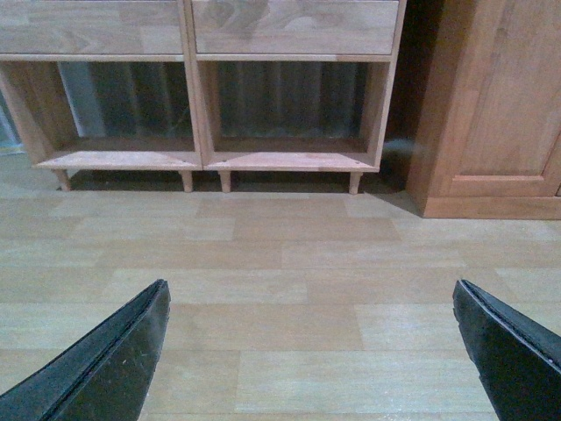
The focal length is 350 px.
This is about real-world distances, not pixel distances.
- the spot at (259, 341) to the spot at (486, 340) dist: 27.4 in.
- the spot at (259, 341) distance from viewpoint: 28.8 in.
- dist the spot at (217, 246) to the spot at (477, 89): 32.0 in.
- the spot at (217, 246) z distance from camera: 39.8 in.
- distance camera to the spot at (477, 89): 35.0 in.
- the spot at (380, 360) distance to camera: 27.3 in.
